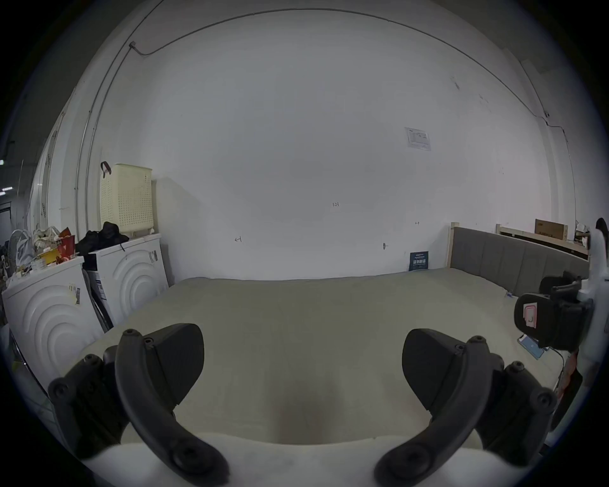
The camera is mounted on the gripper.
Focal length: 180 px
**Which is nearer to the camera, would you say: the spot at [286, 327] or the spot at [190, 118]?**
the spot at [286, 327]

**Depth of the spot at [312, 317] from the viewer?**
690 mm

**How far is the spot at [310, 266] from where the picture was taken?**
1156 mm

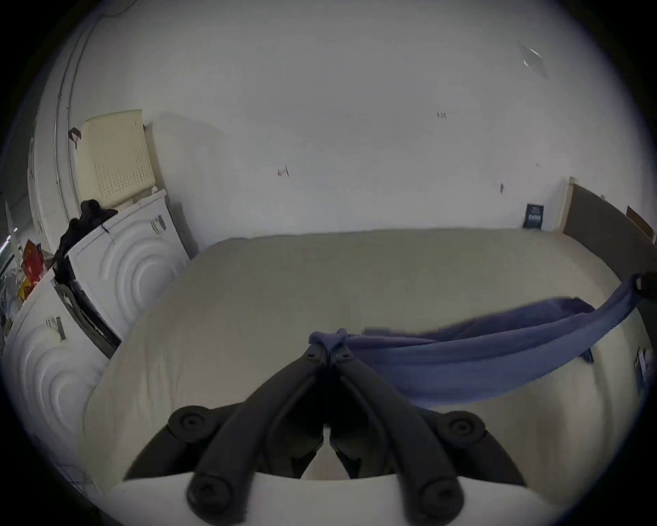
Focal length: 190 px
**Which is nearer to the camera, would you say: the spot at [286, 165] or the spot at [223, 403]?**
the spot at [223, 403]

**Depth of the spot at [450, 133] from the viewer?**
538 mm

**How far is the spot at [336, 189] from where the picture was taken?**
728 mm

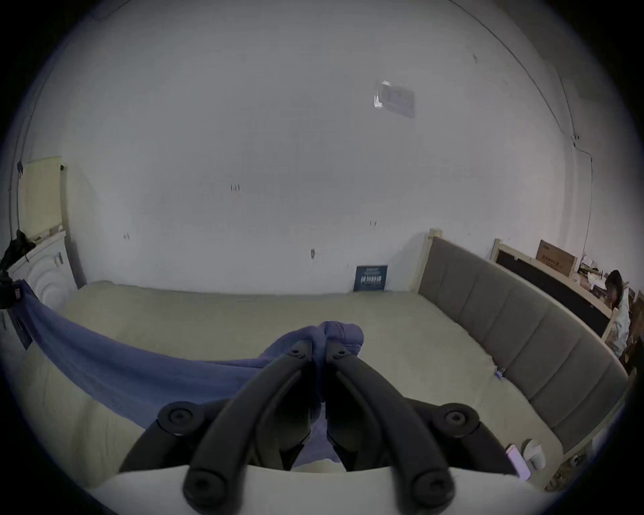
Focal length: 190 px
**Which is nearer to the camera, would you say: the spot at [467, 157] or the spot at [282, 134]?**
the spot at [282, 134]

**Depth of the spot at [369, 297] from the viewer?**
862 mm

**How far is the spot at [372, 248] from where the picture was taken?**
894 mm

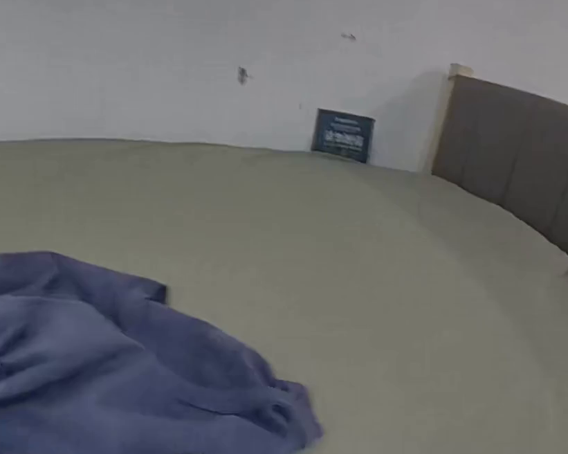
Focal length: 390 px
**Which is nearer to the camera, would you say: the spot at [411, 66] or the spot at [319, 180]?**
the spot at [319, 180]

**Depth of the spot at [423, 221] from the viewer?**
668 mm

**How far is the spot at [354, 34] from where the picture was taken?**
1001 mm

